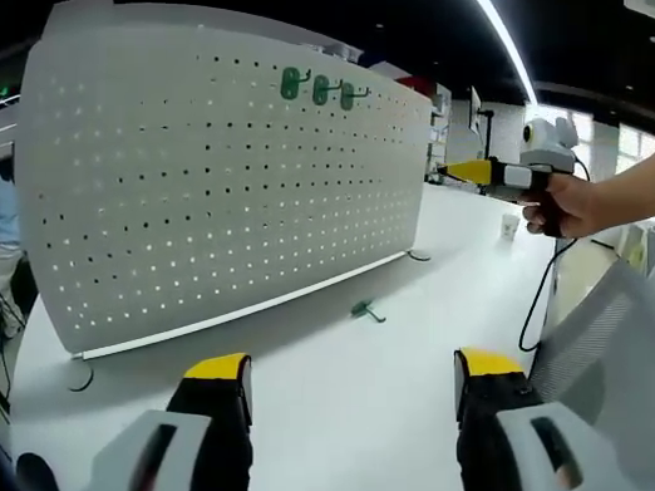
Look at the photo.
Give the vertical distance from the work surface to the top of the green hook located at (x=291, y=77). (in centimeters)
About 33.2 centimetres
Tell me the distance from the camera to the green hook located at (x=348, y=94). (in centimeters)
About 36.9 centimetres
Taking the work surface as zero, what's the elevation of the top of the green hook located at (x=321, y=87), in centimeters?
About 33.2 centimetres
